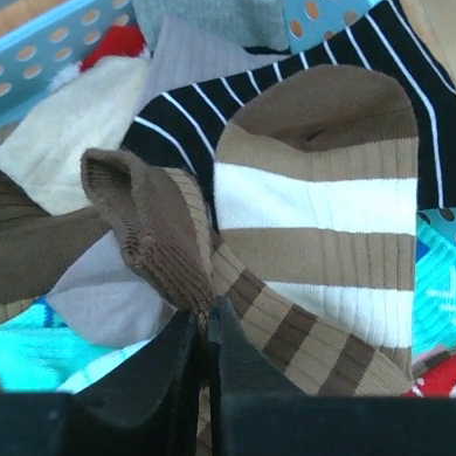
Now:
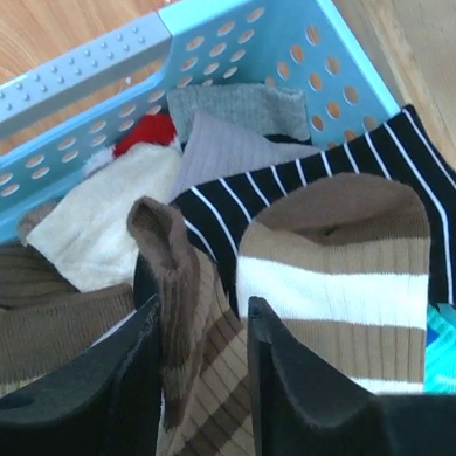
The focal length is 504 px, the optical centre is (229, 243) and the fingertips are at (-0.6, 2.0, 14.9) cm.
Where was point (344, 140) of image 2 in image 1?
[324, 39]
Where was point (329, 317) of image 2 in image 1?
[313, 225]
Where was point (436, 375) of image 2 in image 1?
[428, 289]
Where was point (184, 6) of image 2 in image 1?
out of view
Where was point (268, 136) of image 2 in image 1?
[245, 47]
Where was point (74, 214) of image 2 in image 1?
[40, 131]
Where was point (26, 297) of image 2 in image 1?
out of view
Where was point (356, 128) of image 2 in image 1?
[336, 26]
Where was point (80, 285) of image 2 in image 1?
[51, 209]
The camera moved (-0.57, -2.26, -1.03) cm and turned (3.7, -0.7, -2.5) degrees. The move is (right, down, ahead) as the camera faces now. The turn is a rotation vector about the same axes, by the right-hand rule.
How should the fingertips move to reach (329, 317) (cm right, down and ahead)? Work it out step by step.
Same point in image 1: (313, 225)
Lens distortion: small
Without the rotation = (313, 225) rotated by (-3.7, 0.7, 2.5) degrees = (319, 261)
Parallax in y = 261 - 317 = -56 px
Pixels from centre = 261 - 243 = 18 px
Depth = (focal length · move down - pixels from centre · move ahead) / parallax = (504 · (-2.26) - 18 · (-1.03)) / (-56) = (-1139.04 - (-18.54)) / (-56) = -1120.5 / (-56) = 20.0 cm
Right of the camera = (x - centre x) · depth / focal length = (329 - 229) · 20.0 / 504 = 4.0 cm
Down from the camera = (y - centre y) · depth / focal length = (317 - 243) · 20.0 / 504 = 2.9 cm
Offset = (right, down, depth) - fingertips = (4.0, 2.9, 20.0) - (-0.6, 2.0, 14.9) = (4.6, 0.9, 5.1) cm
Between the fingers? no
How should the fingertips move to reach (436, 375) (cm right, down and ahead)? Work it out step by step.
Same point in image 1: (428, 289)
Lens distortion: small
Without the rotation = (428, 289) rotated by (-3.7, 0.7, 2.5) degrees = (434, 331)
Parallax in y = 331 - 375 = -44 px
Pixels from centre = 331 - 243 = 88 px
Depth = (focal length · move down - pixels from centre · move ahead) / parallax = (504 · (-2.26) - 88 · (-1.03)) / (-44) = (-1139.04 - (-90.64)) / (-44) = -1048.4 / (-44) = 23.8 cm
Right of the camera = (x - centre x) · depth / focal length = (436 - 229) · 23.8 / 504 = 9.8 cm
Down from the camera = (y - centre y) · depth / focal length = (375 - 243) · 23.8 / 504 = 6.2 cm
Offset = (right, down, depth) - fingertips = (9.8, 6.2, 23.8) - (-0.6, 2.0, 14.9) = (10.4, 4.2, 8.9) cm
Between the fingers? no
